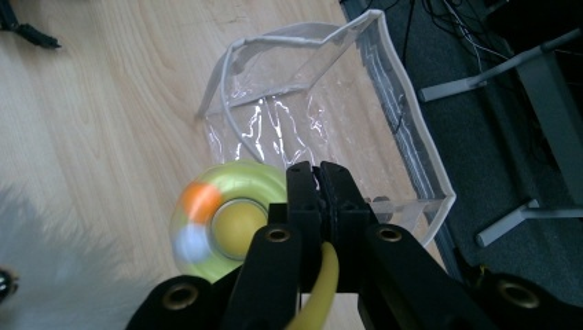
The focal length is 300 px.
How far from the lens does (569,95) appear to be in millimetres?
1324

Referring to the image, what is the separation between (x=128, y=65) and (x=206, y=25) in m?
0.137

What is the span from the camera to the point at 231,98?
1.533 ft

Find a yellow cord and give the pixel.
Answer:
(316, 289)

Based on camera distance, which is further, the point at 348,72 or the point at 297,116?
the point at 348,72

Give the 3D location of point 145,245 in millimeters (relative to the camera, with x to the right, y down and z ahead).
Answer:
(-193, 107, 393)

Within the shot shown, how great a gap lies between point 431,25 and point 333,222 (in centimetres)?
191.8

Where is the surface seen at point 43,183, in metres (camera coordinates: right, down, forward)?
(-0.305, 0.023, 0.366)

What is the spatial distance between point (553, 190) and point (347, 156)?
195.3 centimetres

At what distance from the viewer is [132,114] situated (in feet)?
1.360

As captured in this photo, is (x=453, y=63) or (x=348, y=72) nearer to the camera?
(x=348, y=72)

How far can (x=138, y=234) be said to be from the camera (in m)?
0.392

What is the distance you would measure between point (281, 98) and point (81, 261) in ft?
1.181

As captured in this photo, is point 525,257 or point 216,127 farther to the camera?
point 525,257

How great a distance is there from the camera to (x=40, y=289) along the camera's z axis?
34.7 cm

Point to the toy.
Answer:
[227,220]

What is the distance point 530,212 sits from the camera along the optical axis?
156.2cm

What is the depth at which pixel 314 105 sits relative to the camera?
0.520m

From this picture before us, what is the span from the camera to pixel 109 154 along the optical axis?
1.299 feet
